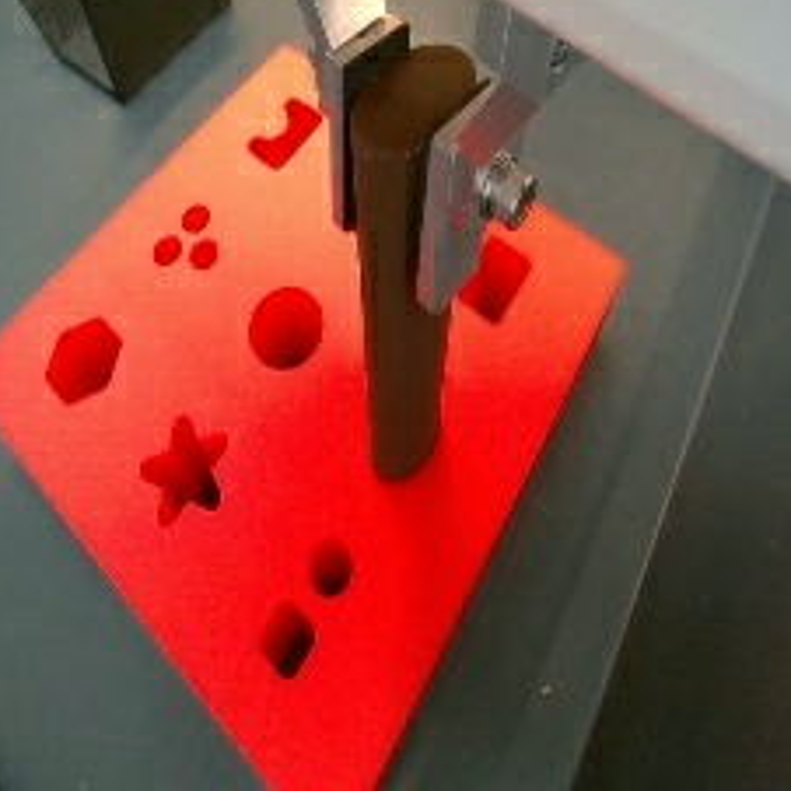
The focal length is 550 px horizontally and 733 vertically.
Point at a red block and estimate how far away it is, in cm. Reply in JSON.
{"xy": [309, 600], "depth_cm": 20.7}
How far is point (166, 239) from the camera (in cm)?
28.4
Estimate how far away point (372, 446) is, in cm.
21.3
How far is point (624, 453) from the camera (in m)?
0.277
